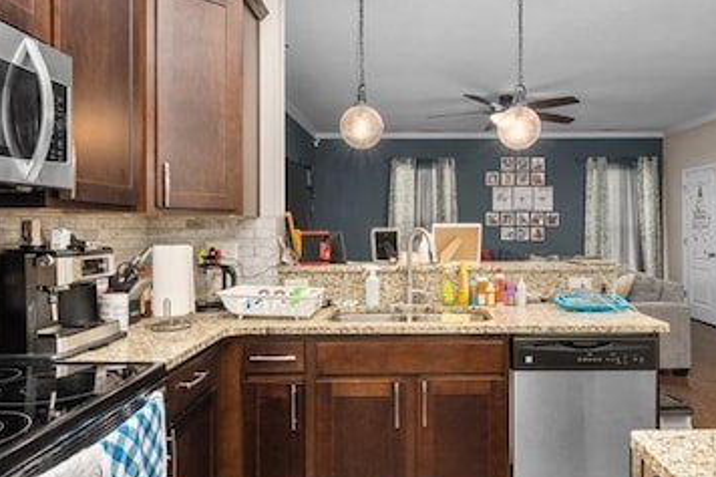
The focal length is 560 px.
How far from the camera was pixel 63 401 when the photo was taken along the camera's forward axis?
4.72 feet

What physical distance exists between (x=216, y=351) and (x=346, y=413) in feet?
1.96

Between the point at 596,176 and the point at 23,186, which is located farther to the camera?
the point at 596,176

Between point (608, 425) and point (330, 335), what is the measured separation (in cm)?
122

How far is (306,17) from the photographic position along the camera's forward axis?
382 centimetres

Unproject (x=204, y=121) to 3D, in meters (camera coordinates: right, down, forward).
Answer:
(-0.66, -0.52, 2.56)

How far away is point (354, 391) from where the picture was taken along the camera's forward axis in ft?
7.88

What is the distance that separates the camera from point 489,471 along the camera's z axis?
7.71ft

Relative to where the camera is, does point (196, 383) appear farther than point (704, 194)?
No

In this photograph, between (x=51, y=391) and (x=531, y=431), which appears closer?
(x=51, y=391)

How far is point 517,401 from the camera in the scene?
7.59ft

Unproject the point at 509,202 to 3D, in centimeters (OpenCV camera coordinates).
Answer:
(230, -55, 822)

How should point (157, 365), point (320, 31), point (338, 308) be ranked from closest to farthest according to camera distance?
point (157, 365) < point (338, 308) < point (320, 31)

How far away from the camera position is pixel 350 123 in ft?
11.9

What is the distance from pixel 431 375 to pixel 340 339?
412mm

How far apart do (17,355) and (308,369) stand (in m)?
1.04

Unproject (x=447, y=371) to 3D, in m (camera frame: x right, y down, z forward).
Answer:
(0.39, 0.56, 2.37)

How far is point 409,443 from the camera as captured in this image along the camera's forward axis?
2376 millimetres

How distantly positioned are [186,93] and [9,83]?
3.36ft

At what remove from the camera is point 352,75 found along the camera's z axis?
5.29 m

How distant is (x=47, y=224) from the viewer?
235 centimetres

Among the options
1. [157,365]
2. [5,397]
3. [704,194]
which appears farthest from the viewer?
[704,194]

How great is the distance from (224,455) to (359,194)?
250 inches
